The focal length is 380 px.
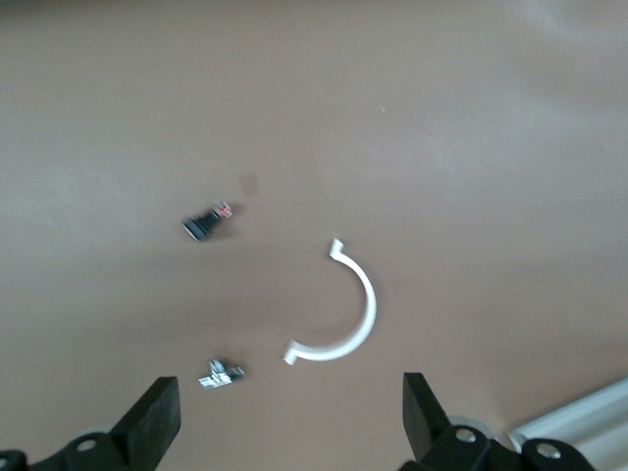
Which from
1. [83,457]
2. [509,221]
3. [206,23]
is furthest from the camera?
[509,221]

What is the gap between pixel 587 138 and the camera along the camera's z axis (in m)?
0.535

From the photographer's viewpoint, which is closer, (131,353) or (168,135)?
(168,135)

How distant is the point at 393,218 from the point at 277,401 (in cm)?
32.6

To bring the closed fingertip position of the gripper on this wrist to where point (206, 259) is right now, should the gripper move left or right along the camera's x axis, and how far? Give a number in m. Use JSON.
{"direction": "left", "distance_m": 0.149}

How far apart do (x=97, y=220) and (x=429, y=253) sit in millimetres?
480

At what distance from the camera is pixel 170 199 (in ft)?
1.770

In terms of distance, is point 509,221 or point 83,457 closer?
point 83,457

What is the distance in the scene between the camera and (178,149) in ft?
1.745

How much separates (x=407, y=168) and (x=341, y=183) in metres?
0.096

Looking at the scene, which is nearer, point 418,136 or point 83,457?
point 83,457

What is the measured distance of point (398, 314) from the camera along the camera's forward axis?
1.840 ft

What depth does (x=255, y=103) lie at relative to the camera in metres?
0.526

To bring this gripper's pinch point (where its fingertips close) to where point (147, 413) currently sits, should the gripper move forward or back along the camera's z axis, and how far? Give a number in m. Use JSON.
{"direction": "back", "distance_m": 0.042}

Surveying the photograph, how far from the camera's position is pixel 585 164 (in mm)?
539

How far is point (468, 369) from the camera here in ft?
1.875

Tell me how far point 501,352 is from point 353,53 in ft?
1.594

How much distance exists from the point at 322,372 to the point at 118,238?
14.06 inches

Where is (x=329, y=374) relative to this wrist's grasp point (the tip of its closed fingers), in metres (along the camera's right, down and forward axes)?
(0.029, 0.140, 0.406)

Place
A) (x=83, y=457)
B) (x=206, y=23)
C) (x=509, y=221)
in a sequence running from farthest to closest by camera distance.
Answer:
1. (x=509, y=221)
2. (x=206, y=23)
3. (x=83, y=457)

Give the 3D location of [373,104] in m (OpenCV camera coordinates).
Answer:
(0.078, -0.188, 0.527)

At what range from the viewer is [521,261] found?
0.554 m

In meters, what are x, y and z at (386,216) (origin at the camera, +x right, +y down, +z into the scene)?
(0.099, -0.034, 0.545)

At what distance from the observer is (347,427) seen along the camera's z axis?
0.580 metres

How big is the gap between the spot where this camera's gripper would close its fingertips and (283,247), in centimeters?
38.9

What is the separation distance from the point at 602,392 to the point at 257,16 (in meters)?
0.741

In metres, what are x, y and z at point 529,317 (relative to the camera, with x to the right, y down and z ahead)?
(0.317, 0.116, 0.563)
